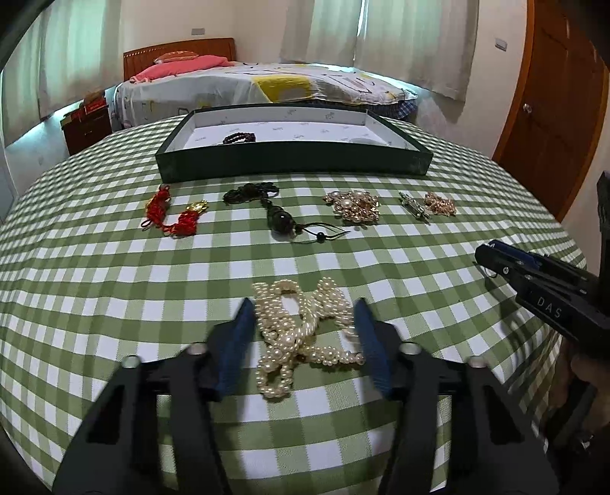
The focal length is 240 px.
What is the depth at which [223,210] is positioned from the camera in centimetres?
18.7

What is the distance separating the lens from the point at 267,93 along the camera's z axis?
0.52 meters

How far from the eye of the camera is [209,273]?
14.1 centimetres

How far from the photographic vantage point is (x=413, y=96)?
1294 millimetres

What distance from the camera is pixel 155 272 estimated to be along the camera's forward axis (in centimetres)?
13.5

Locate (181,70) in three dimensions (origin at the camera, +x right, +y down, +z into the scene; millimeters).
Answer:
(-1037, -1467, 1341)

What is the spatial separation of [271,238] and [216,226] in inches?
1.79

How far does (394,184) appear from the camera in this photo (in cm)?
24.8

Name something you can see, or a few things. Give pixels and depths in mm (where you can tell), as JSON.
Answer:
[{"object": "silver clip", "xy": [414, 208], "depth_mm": 210}, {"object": "gold pearl brooch", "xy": [353, 206], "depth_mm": 190}, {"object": "red knotted charm", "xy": [185, 224], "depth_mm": 161}, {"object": "gold chain", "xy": [440, 204]}, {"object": "dark green tray", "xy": [294, 164], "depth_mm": 233}, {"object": "black bead cord", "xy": [275, 213]}]

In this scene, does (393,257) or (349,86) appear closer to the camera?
(393,257)

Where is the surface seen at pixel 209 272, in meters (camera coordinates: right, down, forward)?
(-0.061, 0.017, 0.141)

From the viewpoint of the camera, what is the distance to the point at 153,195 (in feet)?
0.64

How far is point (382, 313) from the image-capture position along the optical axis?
5.17 inches

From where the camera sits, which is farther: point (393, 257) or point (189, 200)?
point (189, 200)

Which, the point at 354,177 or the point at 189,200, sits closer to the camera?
the point at 189,200

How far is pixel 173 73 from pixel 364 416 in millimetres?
2214

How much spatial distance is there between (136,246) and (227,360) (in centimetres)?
13.4
